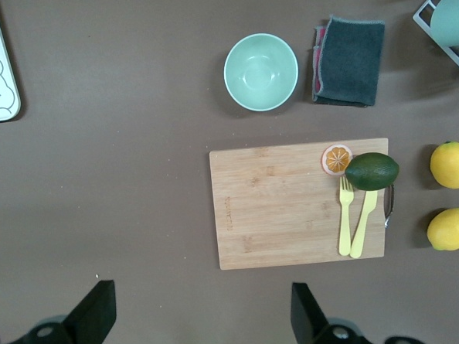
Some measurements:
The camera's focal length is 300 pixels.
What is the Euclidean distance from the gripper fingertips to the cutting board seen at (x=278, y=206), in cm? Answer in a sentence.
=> The cutting board seen at (x=278, y=206) is located 42.1 cm from the end effector's fingertips.
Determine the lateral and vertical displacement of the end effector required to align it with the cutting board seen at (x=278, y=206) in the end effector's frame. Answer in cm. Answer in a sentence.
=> The in-plane displacement from the gripper axis to the cutting board seen at (x=278, y=206) amounts to 11.5 cm to the right and 3.7 cm down.
